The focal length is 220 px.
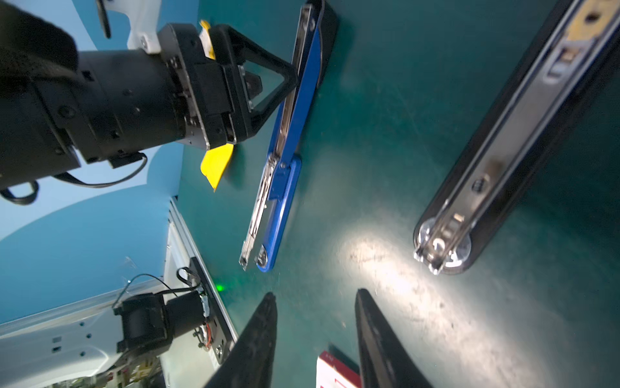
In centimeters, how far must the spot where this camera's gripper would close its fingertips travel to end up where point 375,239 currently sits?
10.0

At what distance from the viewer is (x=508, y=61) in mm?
120

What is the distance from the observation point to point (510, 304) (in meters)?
0.12

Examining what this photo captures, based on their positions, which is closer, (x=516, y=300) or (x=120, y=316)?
(x=516, y=300)

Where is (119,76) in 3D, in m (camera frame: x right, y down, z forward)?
(-0.107, -0.052, 0.120)

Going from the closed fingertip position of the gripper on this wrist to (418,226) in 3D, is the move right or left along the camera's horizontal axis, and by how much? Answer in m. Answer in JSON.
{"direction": "right", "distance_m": 0.074}

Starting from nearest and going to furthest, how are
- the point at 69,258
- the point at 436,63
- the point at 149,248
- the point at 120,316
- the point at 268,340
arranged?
the point at 268,340, the point at 436,63, the point at 120,316, the point at 69,258, the point at 149,248

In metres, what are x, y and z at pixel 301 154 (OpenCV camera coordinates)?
(-0.012, -0.024, 0.239)

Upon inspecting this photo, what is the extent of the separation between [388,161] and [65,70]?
189mm

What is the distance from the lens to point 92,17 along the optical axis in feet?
1.27

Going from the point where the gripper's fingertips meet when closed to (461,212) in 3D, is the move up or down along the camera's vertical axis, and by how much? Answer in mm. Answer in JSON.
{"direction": "up", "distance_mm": 33}

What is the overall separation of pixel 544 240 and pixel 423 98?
100mm

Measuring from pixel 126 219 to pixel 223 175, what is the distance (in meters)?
0.41

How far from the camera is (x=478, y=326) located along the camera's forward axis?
13.3 cm

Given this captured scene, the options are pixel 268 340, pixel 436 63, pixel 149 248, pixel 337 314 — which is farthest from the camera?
pixel 149 248

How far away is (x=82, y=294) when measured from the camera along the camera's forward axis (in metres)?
0.59

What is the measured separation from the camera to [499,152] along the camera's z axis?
104 millimetres

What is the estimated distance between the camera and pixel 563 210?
108 millimetres

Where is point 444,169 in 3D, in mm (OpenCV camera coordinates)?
(87, -5, 143)

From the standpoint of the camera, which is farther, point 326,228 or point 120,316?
point 120,316

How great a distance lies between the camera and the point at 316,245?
22.7cm

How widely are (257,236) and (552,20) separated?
277 mm

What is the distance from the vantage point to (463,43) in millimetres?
133

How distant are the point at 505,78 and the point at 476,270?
10.6cm

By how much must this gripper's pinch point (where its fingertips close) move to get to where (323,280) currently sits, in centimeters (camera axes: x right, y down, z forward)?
(1.3, 4.7, 12.6)

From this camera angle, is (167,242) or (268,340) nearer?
(268,340)

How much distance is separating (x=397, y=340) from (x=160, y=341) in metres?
0.43
